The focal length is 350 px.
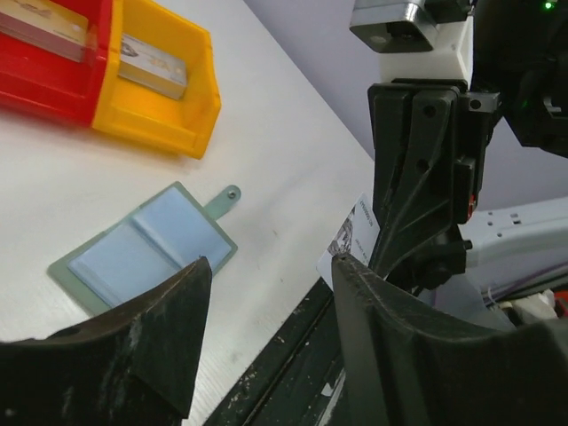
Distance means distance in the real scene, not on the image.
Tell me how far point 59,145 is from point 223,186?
182mm

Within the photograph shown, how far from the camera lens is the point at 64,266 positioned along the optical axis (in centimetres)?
28.8

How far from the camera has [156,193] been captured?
0.372 metres

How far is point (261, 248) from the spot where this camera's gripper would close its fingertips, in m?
0.287

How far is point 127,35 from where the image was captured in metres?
0.430

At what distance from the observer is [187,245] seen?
35.8 cm

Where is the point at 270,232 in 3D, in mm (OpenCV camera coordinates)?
(-21, 20, 457)

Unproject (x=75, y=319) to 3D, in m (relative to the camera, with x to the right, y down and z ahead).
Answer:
(-0.169, 0.082, 0.276)

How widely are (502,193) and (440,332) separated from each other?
74.8 cm

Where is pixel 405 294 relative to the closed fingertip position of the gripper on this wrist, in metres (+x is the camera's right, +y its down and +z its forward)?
(0.040, 0.003, -0.052)

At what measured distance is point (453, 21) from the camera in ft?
0.637

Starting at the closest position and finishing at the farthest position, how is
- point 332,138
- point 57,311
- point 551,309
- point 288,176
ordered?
point 57,311 < point 288,176 < point 332,138 < point 551,309

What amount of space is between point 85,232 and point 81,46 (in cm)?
22.0

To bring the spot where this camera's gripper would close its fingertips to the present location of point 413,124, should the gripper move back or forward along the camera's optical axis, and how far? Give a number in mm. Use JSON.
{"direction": "forward", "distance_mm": 63}

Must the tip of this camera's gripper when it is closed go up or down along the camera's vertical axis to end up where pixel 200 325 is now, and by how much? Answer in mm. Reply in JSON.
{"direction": "down", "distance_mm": 22}

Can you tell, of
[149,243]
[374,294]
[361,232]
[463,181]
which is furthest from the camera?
[149,243]

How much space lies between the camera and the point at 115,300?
29.5 cm

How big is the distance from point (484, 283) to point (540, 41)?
666 millimetres

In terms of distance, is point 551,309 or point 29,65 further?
point 551,309

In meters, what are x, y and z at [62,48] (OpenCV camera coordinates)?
(-0.246, -0.186, 0.378)

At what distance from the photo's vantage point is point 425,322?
0.242 ft

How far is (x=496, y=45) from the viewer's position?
235mm

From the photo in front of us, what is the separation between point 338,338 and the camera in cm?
44.2

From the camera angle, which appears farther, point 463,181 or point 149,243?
point 149,243

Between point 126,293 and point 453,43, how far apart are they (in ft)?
1.013

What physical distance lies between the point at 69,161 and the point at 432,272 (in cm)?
43.6
